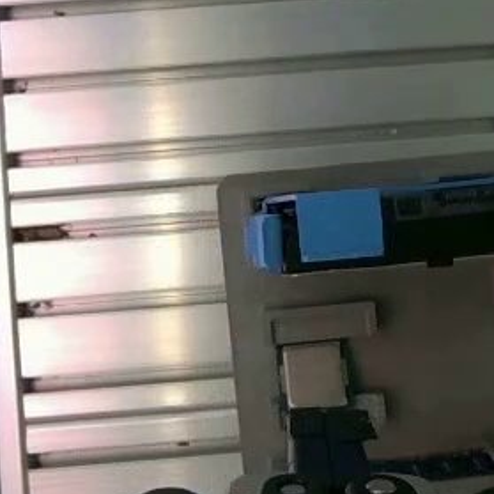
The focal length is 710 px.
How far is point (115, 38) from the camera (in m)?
0.380
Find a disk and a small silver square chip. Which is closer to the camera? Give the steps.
Disk: at (339, 225), depth: about 21.7 cm
Small silver square chip: at (312, 372), depth: about 35.7 cm
Compare the depths: 21.7 < 35.7
Closer: disk
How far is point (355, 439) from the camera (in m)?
0.143
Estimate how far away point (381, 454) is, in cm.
36.4
